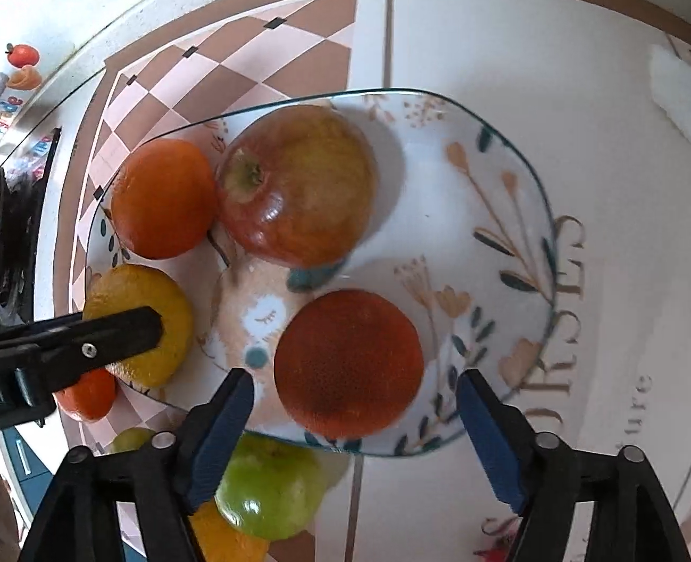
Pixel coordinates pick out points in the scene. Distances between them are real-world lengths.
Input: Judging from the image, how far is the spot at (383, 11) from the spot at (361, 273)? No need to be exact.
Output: 17 centimetres.
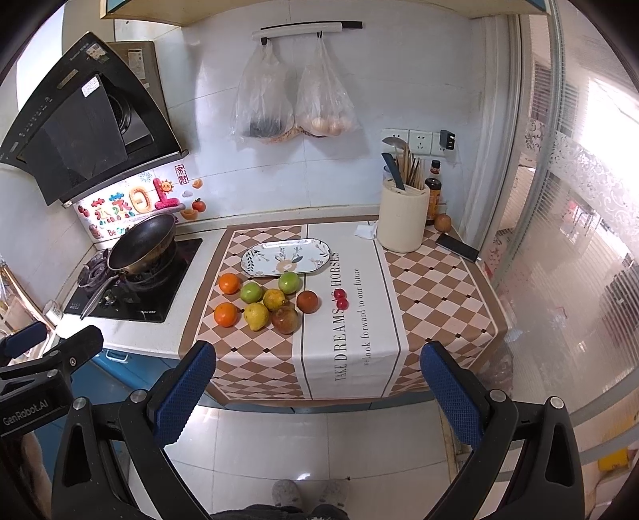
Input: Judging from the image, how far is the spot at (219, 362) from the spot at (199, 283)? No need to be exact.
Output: 29 centimetres.
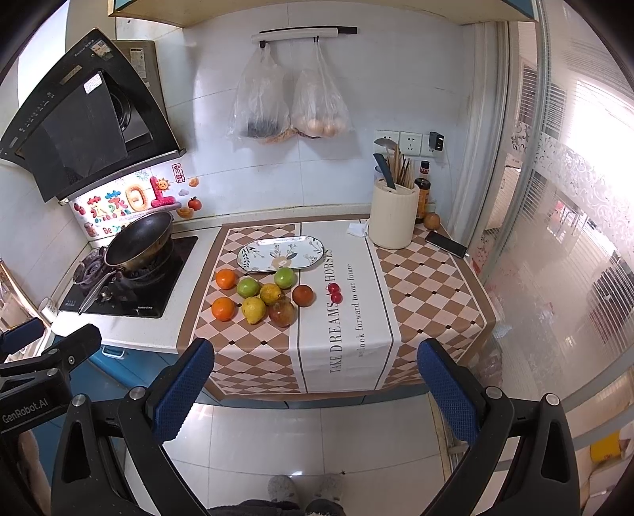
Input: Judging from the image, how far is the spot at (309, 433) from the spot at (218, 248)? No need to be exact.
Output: 97 centimetres.
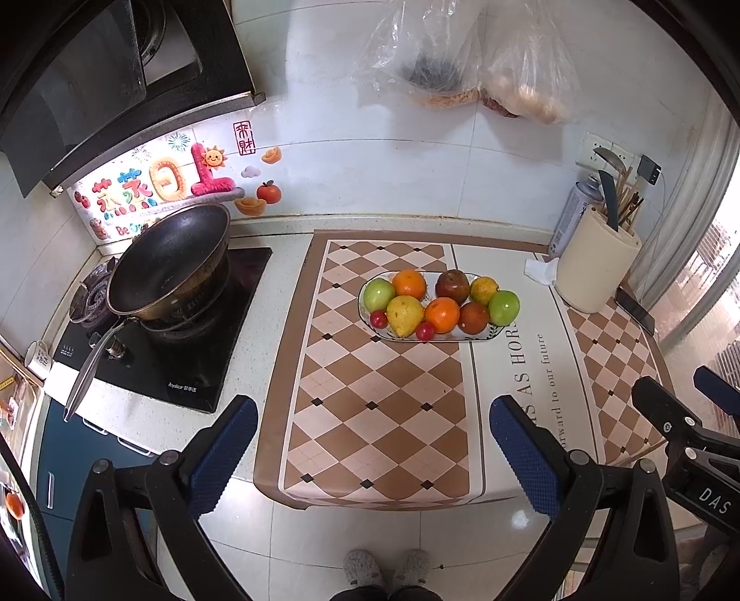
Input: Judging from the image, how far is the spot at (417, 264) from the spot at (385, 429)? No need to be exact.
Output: 35 centimetres.
